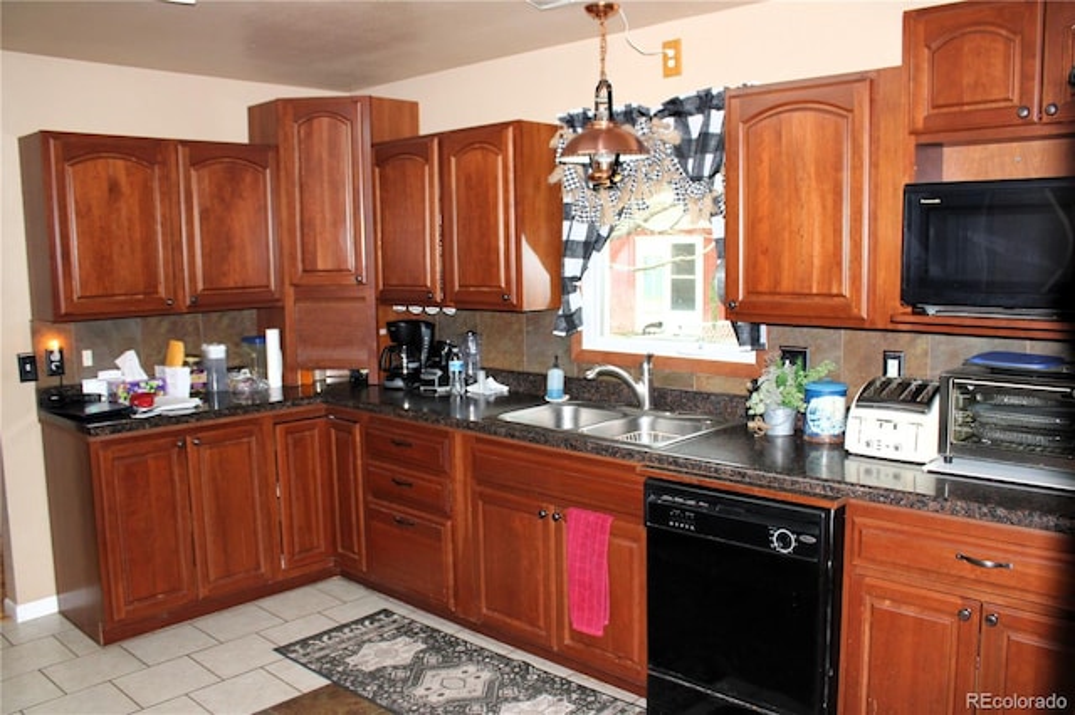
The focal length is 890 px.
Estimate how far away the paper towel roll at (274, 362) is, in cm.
444.5
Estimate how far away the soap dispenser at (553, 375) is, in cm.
393.1
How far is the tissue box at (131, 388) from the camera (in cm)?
401.6
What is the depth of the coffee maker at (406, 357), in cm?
438.3
